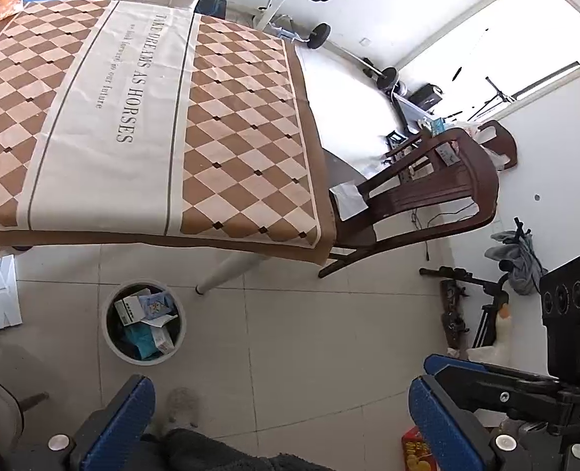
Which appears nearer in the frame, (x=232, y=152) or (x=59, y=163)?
(x=59, y=163)

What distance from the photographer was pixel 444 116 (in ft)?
10.870

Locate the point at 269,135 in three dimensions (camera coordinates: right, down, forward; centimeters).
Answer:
(-4.3, -21.6, 63.6)

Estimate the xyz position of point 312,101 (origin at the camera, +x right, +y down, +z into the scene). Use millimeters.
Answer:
(167, -991, 2116)

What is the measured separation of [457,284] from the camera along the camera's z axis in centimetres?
200.2

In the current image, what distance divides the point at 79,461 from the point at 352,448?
5.369 feet

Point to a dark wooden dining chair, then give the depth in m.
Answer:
[422, 202], 1.111 m

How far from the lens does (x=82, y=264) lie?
3.274 feet

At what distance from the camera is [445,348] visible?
1939 mm

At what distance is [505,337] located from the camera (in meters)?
1.476

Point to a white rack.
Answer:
[278, 1]

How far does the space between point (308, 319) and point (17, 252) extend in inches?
52.88

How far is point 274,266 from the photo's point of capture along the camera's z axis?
1.442m

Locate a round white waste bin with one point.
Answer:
[144, 322]

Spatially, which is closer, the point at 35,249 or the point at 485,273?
the point at 35,249

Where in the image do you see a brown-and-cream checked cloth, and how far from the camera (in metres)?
[117, 115], 0.459 metres

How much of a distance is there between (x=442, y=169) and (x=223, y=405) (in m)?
1.253

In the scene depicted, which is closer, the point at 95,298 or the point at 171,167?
the point at 171,167

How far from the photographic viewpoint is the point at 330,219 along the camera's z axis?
2.107 ft

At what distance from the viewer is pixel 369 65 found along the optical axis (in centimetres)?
281.9

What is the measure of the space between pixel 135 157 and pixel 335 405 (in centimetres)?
138.1

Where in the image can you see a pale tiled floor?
(302, 326)
